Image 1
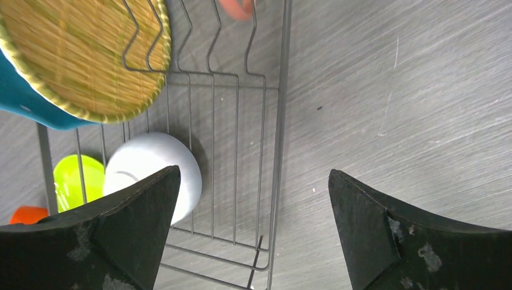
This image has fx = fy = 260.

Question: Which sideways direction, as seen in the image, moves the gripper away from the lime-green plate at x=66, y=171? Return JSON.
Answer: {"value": "right"}

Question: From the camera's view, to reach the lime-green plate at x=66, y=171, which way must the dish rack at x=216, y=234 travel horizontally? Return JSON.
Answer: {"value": "left"}

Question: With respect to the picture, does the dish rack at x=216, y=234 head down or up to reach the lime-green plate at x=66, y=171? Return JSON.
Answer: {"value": "up"}

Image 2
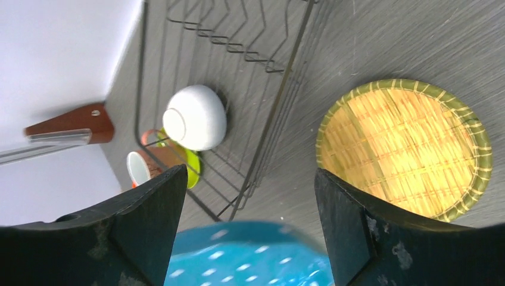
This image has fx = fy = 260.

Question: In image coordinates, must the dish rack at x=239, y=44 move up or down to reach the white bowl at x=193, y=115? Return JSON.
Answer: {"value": "down"}

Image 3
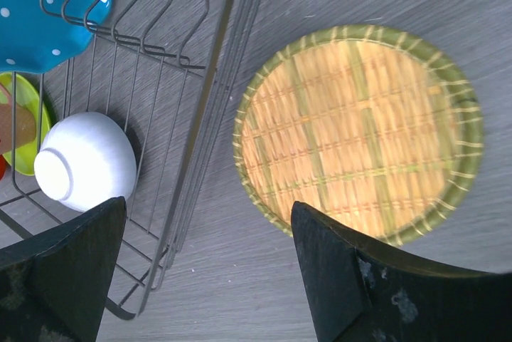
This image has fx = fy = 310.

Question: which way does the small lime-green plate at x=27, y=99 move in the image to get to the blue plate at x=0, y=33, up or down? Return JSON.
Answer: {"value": "up"}

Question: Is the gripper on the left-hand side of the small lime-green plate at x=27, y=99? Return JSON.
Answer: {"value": false}

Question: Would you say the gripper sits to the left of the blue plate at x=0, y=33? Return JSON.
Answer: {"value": false}

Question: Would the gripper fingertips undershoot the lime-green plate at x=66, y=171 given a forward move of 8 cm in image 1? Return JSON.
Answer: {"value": true}

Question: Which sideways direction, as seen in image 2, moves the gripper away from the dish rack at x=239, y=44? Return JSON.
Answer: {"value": "right"}

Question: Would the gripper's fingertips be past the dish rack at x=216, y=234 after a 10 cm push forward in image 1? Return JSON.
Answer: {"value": true}

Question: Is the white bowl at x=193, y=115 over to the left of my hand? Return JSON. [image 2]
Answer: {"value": true}

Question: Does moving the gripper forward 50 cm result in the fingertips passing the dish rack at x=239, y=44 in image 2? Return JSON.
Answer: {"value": true}

